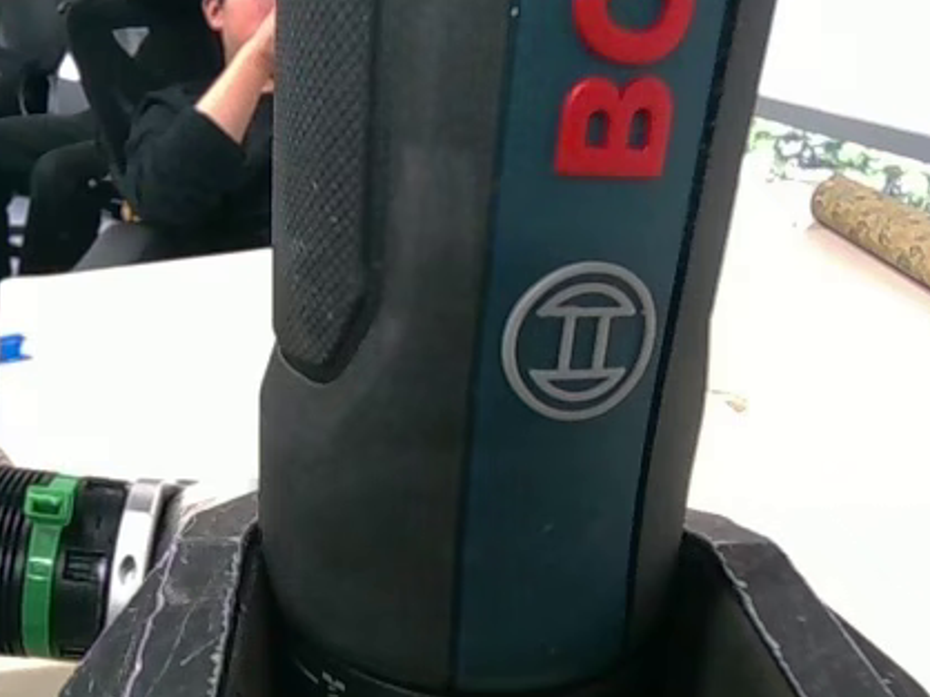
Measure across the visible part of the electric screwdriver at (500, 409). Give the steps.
Physical size ≈ 3.4 cm
Edge pixels: (263, 400), (699, 417)
Size in the image = √((699 − 263)² + (417 − 400)²) = 436 px
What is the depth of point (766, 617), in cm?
6.6
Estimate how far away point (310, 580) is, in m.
0.070
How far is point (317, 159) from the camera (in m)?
0.061
